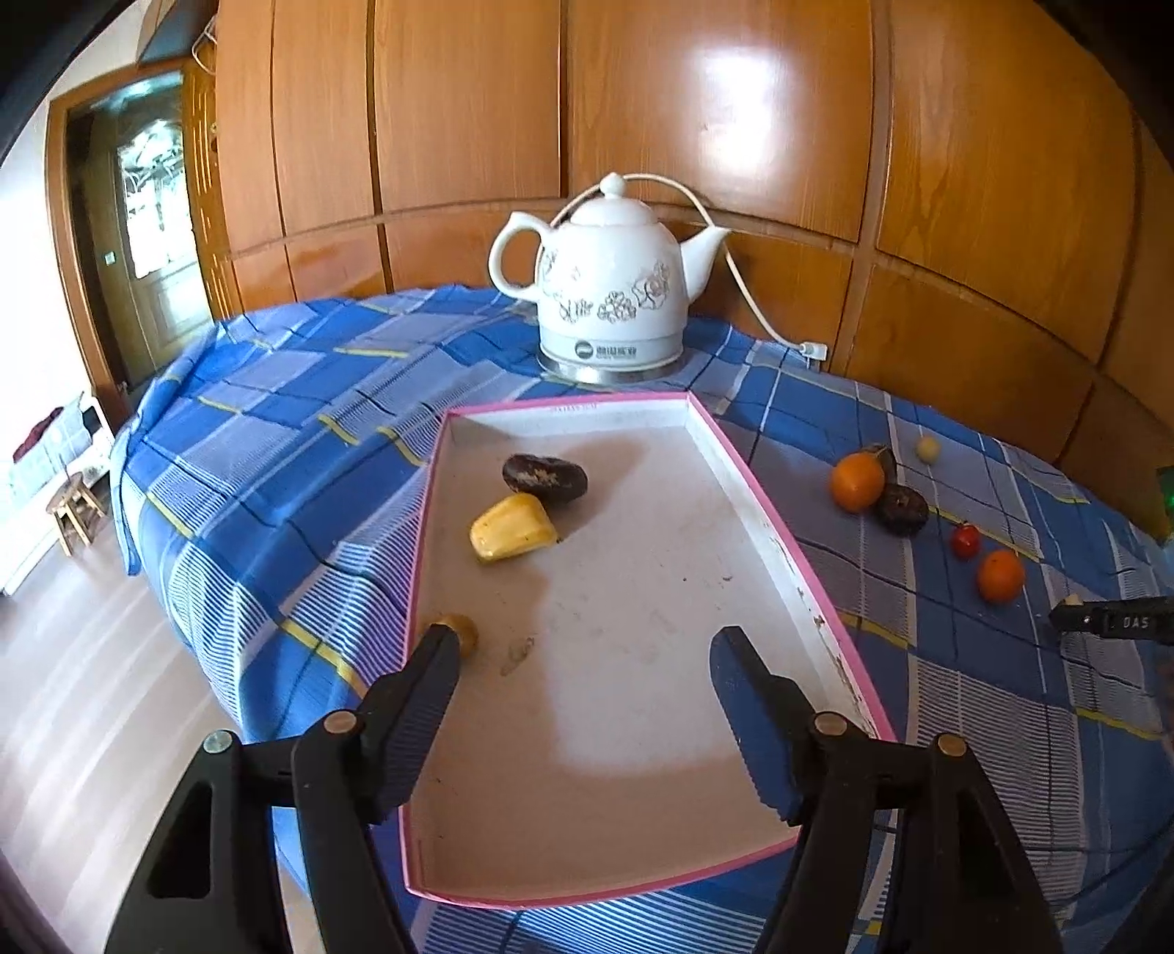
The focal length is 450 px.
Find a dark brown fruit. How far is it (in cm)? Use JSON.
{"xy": [556, 481], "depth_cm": 24.8}
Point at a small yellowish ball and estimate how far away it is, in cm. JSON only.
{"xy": [927, 448], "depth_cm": 33.4}
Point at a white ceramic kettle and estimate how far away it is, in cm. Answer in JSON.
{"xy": [613, 289], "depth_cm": 35.4}
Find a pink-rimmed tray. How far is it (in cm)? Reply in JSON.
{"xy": [588, 773], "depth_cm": 16.0}
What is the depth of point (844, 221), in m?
0.368
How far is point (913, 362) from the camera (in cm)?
42.4
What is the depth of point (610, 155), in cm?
43.6
